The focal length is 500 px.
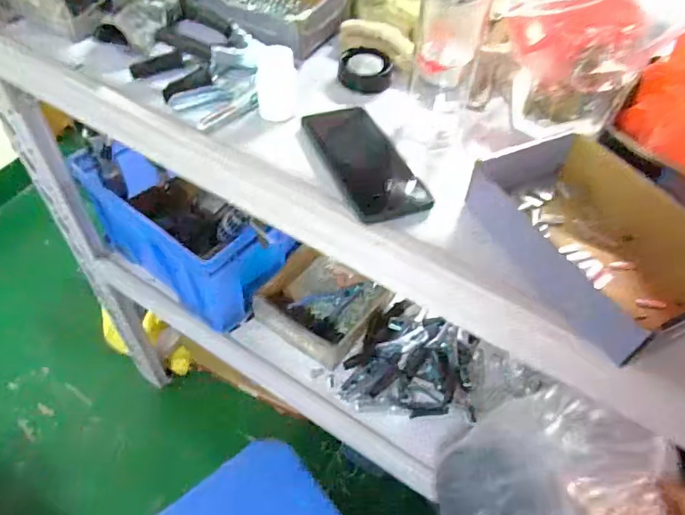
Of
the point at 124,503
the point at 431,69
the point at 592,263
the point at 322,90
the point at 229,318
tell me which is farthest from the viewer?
the point at 124,503

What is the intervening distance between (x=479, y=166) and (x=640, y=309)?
17.9 cm

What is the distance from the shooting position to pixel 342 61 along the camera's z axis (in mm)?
606

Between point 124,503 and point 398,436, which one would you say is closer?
point 398,436

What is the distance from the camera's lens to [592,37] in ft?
1.53

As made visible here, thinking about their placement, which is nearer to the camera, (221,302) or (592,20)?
(592,20)

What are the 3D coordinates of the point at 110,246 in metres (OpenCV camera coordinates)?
(-0.455, -0.022, 0.982)

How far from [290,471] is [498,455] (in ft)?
1.08

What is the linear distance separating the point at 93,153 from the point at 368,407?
630 millimetres

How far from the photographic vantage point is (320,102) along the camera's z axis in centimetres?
56.7

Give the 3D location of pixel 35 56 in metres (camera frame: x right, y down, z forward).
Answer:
(-0.398, -0.260, 0.648)

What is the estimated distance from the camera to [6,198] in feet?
5.63

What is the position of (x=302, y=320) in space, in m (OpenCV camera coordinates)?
(-0.074, 0.117, 0.933)

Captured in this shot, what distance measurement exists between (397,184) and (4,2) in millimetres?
560

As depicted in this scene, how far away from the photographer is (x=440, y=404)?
2.642 ft

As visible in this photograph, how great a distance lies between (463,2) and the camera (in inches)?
17.58

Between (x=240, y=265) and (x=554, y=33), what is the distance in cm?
53.9

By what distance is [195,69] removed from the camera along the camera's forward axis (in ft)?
1.85

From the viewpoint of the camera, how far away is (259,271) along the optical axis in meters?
0.87

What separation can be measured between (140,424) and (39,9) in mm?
1102

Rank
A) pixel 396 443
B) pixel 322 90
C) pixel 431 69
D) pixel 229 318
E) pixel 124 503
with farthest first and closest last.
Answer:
pixel 124 503, pixel 229 318, pixel 396 443, pixel 322 90, pixel 431 69

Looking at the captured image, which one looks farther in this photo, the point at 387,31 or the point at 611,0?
the point at 387,31

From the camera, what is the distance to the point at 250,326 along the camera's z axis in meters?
0.91
